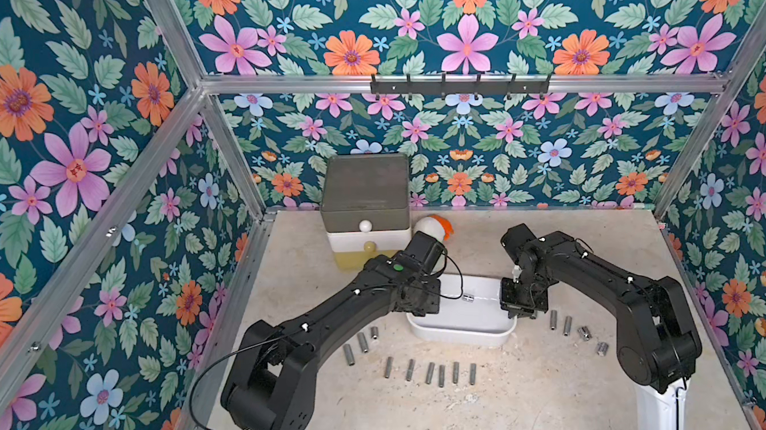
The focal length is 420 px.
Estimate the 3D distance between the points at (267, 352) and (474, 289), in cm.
59.7
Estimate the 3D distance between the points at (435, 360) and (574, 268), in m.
0.411
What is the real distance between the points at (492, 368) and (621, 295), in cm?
42.7
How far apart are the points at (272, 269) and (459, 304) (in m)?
0.501
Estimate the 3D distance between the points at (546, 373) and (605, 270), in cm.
38.0
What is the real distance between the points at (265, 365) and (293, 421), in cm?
8.4
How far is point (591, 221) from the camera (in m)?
1.223
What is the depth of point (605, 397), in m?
0.887
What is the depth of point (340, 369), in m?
0.924
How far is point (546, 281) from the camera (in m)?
0.799
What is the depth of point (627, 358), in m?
0.577
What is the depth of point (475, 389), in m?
0.893
